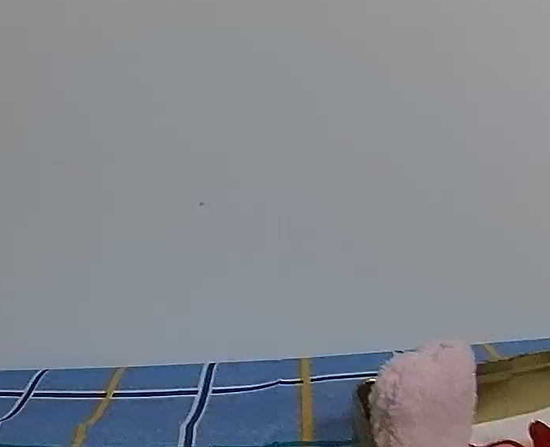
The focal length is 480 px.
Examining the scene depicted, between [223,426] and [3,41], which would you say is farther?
[3,41]

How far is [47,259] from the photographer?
14.94 inches

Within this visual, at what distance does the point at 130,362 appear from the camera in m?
0.395

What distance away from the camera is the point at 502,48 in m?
0.341

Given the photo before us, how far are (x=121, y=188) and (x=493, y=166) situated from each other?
0.295m

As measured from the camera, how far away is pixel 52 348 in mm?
393

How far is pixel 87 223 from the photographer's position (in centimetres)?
37.5

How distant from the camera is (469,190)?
365 mm

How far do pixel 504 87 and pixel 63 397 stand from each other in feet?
1.424

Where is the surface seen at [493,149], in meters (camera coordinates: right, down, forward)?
(0.174, -0.065, 0.358)

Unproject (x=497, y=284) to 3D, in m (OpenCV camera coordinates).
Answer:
(0.189, 0.043, 0.378)

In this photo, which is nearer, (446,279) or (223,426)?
(223,426)

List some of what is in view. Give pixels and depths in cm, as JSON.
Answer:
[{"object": "pink fluffy heart", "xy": [423, 407], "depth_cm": 19.7}]

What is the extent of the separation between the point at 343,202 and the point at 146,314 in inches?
7.27

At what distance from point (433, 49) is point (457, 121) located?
5.9 centimetres

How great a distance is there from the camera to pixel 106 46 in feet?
1.146

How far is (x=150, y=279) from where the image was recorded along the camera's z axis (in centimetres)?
38.2

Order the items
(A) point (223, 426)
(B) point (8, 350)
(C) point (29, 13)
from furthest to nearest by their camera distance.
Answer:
1. (B) point (8, 350)
2. (C) point (29, 13)
3. (A) point (223, 426)
